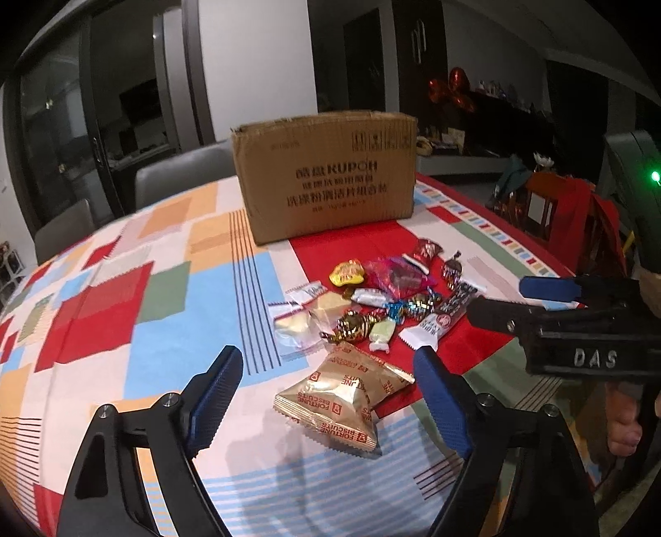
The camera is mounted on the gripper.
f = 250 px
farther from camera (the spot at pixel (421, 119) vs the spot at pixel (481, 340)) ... spot at pixel (421, 119)
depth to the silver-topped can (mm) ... Silver-topped can not found
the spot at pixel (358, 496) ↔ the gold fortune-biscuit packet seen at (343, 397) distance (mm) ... 70
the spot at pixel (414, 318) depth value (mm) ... 216
